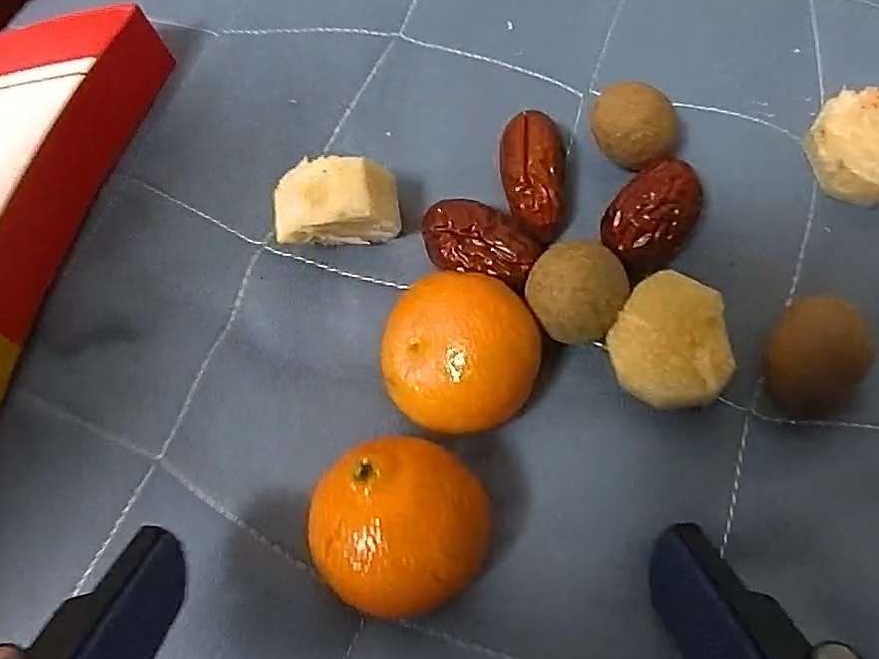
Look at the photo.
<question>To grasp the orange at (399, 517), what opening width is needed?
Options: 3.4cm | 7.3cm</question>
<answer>3.4cm</answer>
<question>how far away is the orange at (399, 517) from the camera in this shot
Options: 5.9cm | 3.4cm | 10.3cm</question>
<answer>10.3cm</answer>
